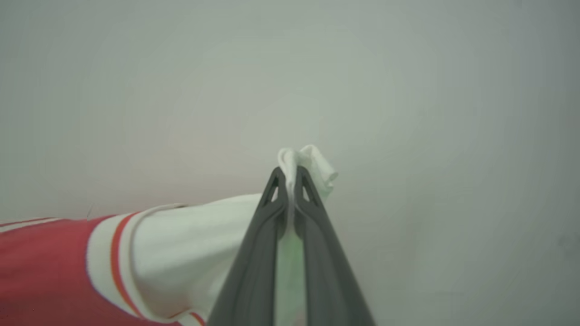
How far would I have to move to get from the spot at pixel (350, 28) to the spot at pixel (166, 164) in a straight line?
[A] 21 cm [B] 36 cm
A

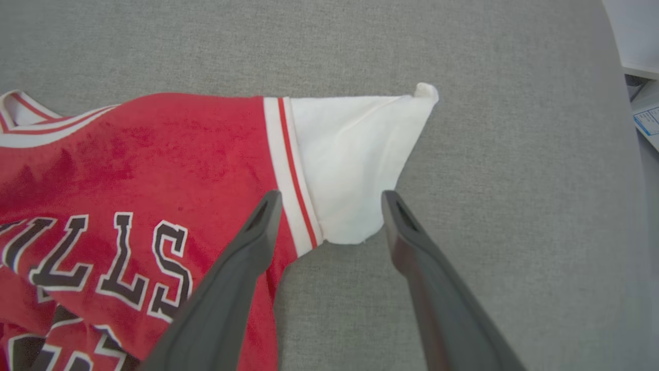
How far would I have to move to get from the spot at pixel (412, 88) to the spot at pixel (584, 173) in a straight line?
[A] 11 cm [B] 8 cm [C] 16 cm [D] 5 cm
C

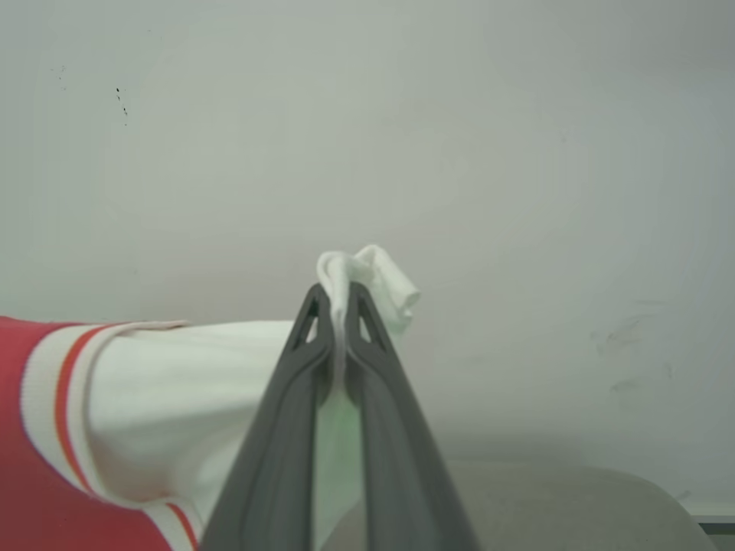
How far would I have to move to get from the spot at pixel (213, 171) to the spot at pixel (222, 212) in a straight line?
[A] 3 cm [B] 6 cm [C] 11 cm
B

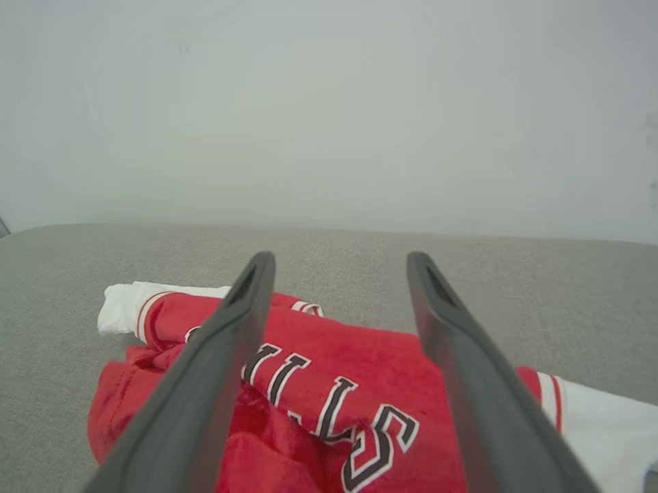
How far would I have to move to get from the spot at pixel (503, 309) to the spot at pixel (12, 151) in a straight line?
[A] 101 cm [B] 144 cm [C] 51 cm [D] 72 cm
A

